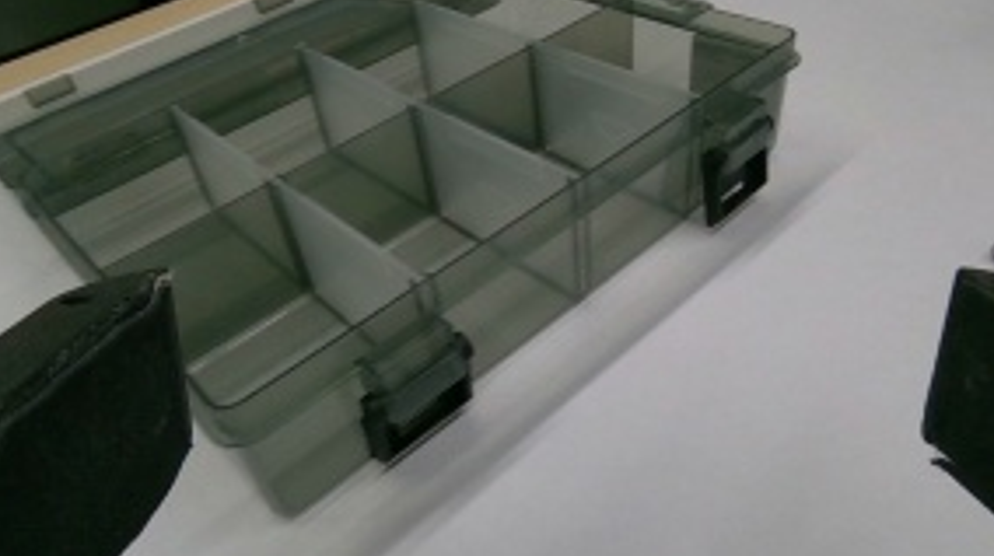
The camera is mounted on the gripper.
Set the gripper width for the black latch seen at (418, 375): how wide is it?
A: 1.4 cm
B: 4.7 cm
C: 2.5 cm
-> C
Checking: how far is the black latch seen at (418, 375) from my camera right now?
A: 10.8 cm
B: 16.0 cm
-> B
